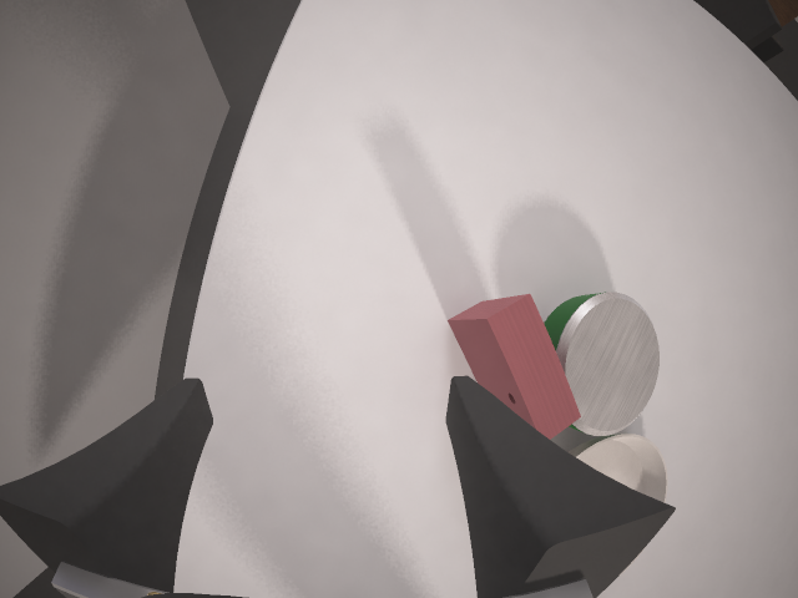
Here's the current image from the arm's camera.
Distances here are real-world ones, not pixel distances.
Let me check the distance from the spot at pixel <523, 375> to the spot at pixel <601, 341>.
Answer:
0.069 m
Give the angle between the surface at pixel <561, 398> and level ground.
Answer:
0°
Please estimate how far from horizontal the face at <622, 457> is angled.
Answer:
0°
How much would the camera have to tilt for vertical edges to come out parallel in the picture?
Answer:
79°
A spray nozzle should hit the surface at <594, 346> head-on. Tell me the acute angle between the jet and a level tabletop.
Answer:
90°
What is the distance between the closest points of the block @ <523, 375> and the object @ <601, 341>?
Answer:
0.005 m
